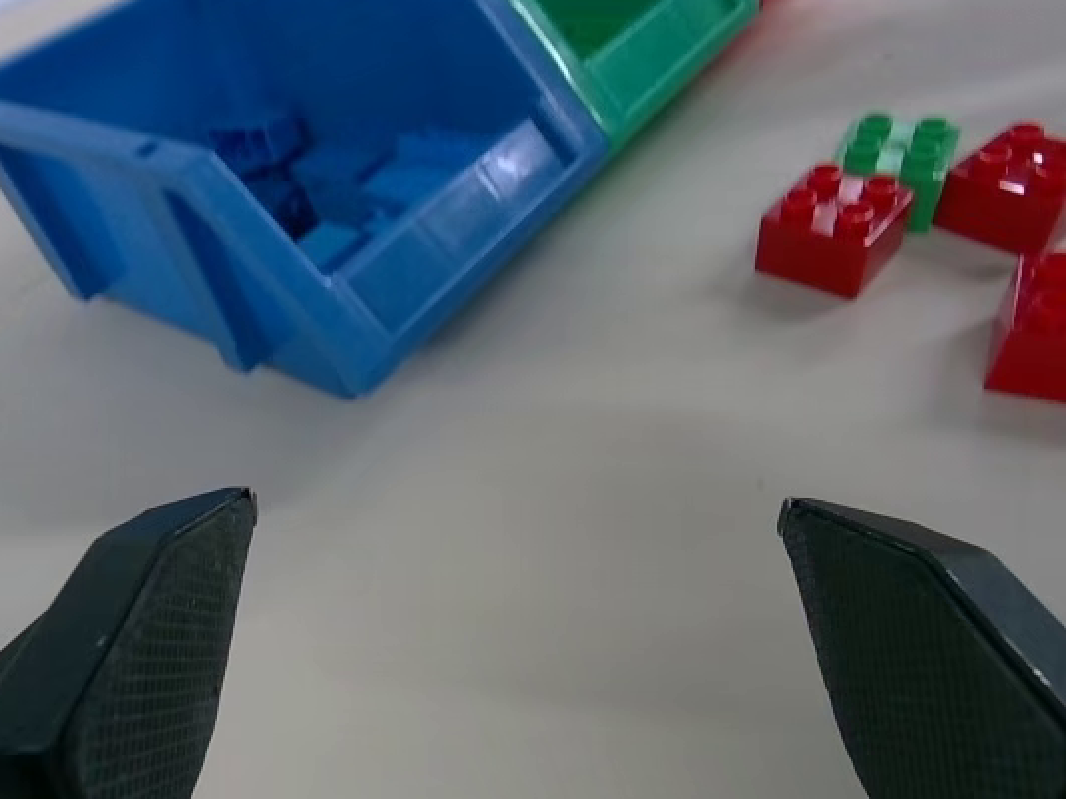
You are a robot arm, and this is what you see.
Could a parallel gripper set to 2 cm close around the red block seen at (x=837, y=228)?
no
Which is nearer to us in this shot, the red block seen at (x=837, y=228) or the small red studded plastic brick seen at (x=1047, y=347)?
the small red studded plastic brick
